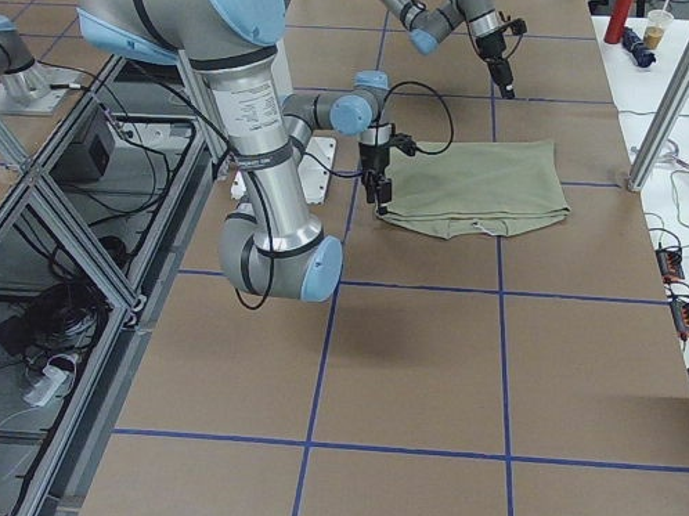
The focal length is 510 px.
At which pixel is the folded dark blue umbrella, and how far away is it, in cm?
(632, 43), 202.7 cm
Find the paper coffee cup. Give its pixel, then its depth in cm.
(659, 21), 200.8 cm
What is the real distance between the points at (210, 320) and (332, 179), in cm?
53.3
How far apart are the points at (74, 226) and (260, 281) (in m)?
1.25
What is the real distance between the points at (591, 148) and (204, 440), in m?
1.33
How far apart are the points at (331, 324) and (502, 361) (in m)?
0.40
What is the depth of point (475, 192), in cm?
142.8
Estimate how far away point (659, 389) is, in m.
1.09
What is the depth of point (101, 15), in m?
0.63
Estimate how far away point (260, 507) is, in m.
0.95
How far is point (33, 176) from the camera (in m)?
1.55
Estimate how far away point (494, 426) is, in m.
1.04
